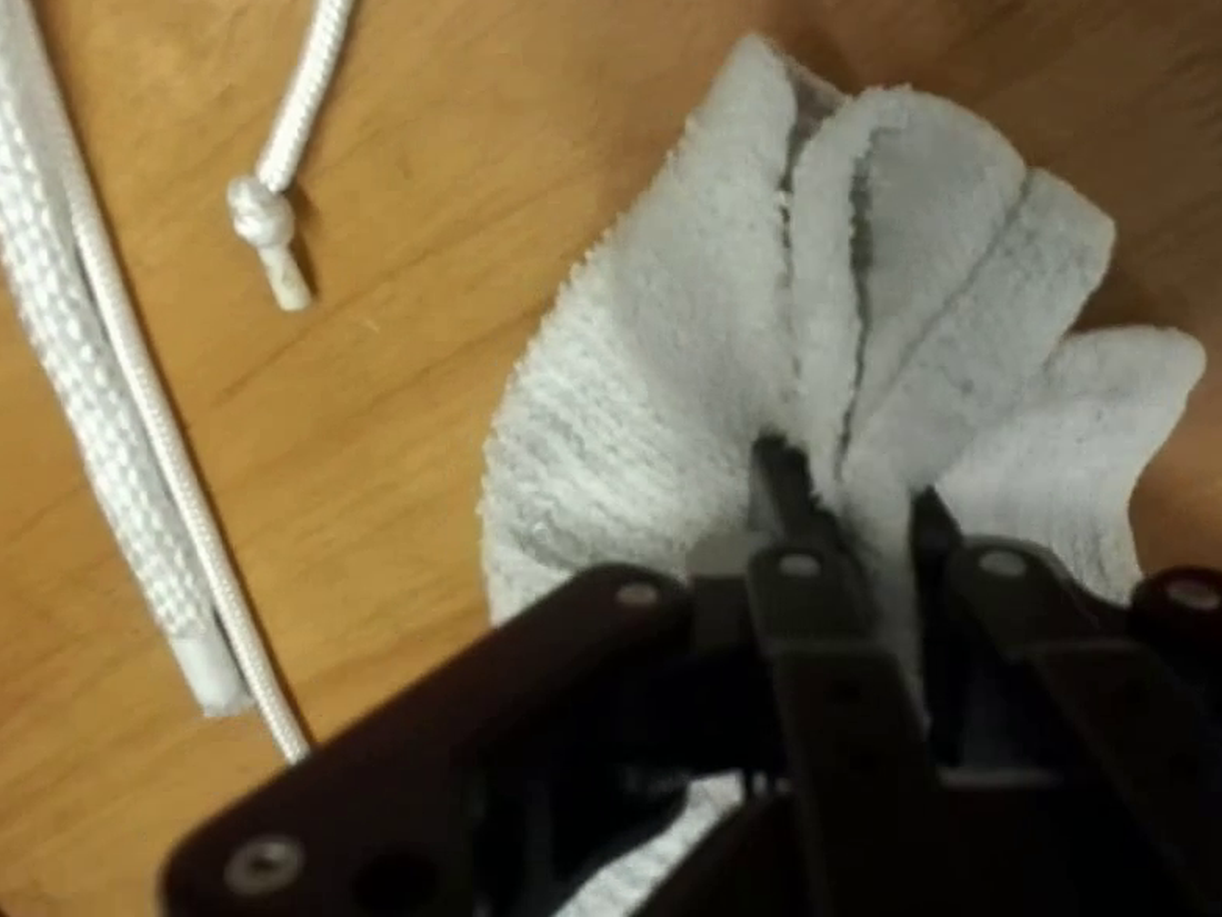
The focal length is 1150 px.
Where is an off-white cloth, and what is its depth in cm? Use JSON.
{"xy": [828, 296], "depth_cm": 15.2}
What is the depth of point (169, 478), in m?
0.251
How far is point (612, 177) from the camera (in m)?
0.199
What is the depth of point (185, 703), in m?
0.289
